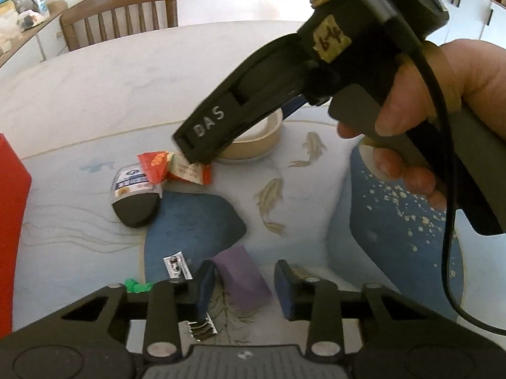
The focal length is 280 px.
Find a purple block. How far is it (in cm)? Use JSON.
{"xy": [246, 286], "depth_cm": 14.9}
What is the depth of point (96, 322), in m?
0.065
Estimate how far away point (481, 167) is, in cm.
8.3
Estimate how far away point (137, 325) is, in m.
0.147
